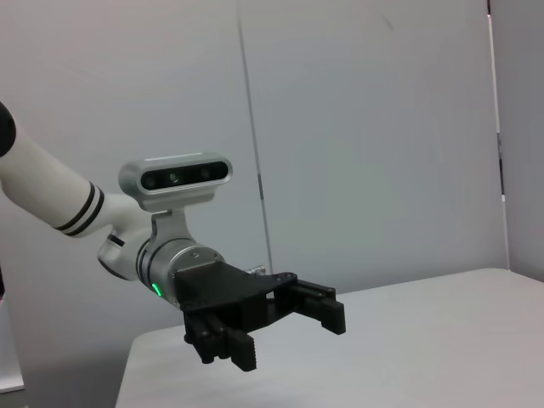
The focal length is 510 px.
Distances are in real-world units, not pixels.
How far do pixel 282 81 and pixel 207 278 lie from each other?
489 mm

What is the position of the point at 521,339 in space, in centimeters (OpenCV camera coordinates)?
(30.4, 16.8, 64.9)

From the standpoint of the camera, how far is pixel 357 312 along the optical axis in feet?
2.620

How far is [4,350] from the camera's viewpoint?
1.311 metres

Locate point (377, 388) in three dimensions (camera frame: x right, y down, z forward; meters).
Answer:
(0.111, 0.203, 0.575)

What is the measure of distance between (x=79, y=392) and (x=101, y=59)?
534mm

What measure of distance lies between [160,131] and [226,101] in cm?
11.5

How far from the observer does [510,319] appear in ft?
2.334

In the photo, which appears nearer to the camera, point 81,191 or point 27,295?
point 81,191

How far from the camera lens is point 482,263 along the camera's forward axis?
93.2 centimetres

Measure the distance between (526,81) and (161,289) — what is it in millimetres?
658

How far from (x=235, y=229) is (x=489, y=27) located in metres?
0.544

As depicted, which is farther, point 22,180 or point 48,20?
point 48,20

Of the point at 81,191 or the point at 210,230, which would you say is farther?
the point at 210,230

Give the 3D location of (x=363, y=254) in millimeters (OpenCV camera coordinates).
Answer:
(149, 86, 898)

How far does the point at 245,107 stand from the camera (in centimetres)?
83.2

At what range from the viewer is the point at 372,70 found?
2.811 feet

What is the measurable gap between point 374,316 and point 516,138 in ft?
1.250

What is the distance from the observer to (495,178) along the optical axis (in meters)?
0.911

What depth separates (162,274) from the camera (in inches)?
17.69

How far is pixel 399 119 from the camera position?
875mm
